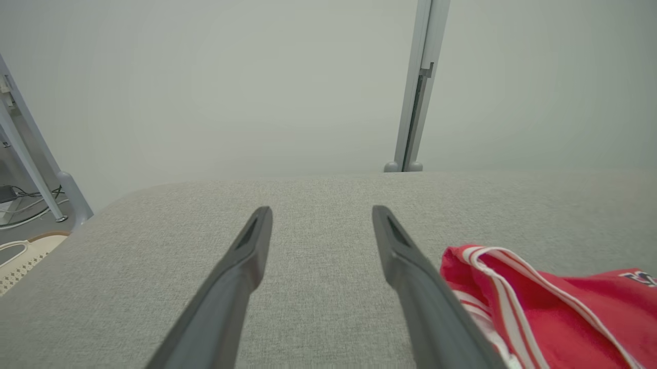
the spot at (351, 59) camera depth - 61.0 cm.
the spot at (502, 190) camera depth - 35.2 cm.
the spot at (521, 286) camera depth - 15.8 cm.
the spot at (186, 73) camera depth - 60.2 cm.
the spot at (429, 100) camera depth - 66.7 cm.
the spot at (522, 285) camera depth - 15.8 cm.
